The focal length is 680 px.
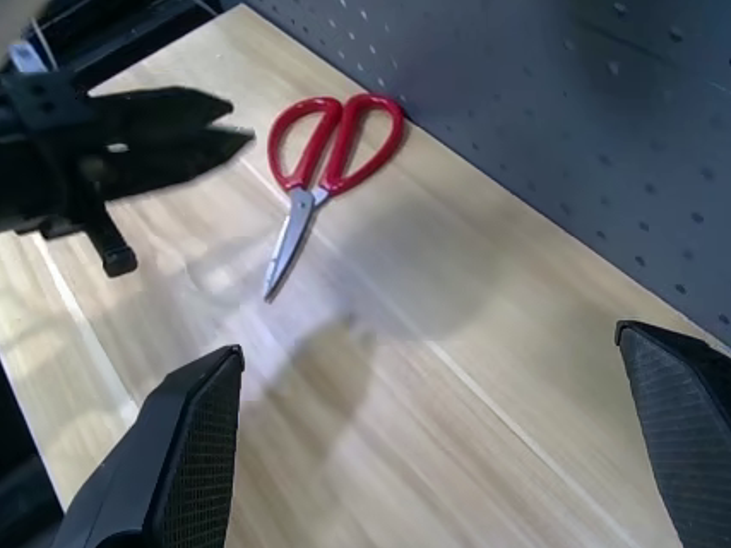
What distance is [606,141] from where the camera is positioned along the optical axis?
281 millimetres

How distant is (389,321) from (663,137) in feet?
0.505

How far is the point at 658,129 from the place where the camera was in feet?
0.825

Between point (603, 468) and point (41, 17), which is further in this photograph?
point (41, 17)

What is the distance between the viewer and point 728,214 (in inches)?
9.67

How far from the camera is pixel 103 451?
0.335 metres

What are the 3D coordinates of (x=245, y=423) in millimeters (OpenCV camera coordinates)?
(-58, 73, 326)

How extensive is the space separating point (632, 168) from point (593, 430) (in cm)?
11.2

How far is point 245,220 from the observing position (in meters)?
0.409

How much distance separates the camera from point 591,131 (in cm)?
28.6

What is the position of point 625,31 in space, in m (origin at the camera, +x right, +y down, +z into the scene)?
(0.092, -0.085, 0.239)

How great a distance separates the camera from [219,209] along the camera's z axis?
1.376 feet

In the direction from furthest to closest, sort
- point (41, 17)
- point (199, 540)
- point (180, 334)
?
point (41, 17) > point (180, 334) > point (199, 540)

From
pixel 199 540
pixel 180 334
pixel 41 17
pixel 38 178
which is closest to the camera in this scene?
pixel 199 540

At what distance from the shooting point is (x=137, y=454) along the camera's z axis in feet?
0.300

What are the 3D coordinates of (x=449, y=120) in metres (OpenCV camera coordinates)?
(0.048, -0.086, 0.386)

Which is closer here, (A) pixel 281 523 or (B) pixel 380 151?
(A) pixel 281 523

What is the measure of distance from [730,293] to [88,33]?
71.7 centimetres

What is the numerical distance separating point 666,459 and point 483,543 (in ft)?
0.585

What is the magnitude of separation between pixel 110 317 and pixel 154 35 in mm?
478

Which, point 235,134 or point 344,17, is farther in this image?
point 344,17

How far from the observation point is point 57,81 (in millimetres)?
274

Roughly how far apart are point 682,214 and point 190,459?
0.771ft
